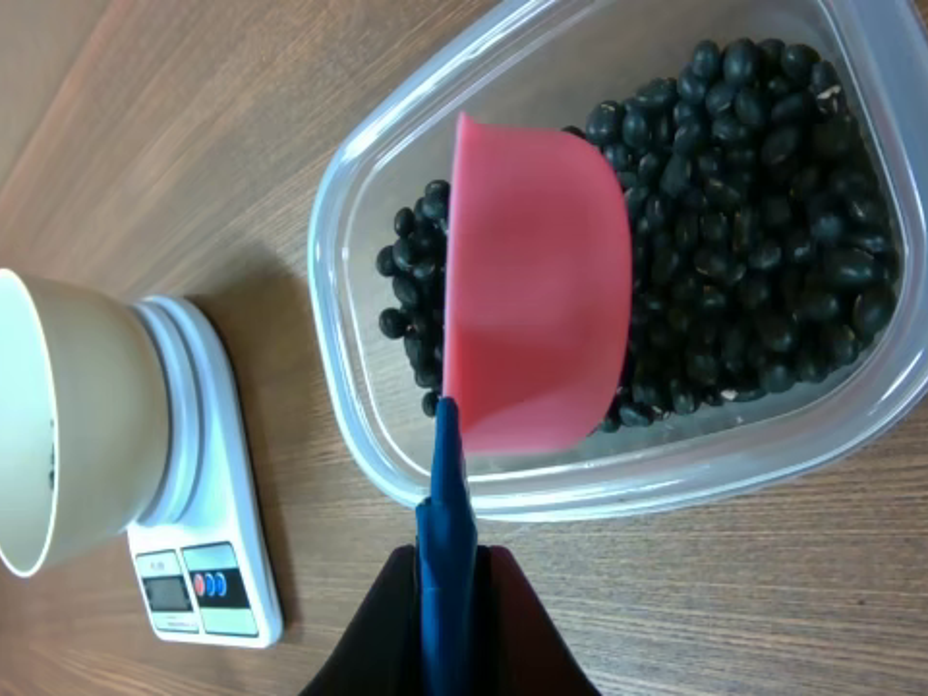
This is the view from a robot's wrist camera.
Q: I want to know how far the bowl at <553, 57> is from the cup at <68, 414>. Answer in a sentence.
A: From the bowl at <553, 57> to the cup at <68, 414> it is 10.5 inches.
Q: Tell me the distance from the viewpoint to the cup at <68, 414>. Answer in a sentence.
A: Measured from the camera, the cup at <68, 414> is 11.4 inches away.
Q: The length of the pink scoop at <536, 279> is what? Answer in a sentence.
A: Based on the photo, the length of the pink scoop at <536, 279> is estimated at 2.4 inches.
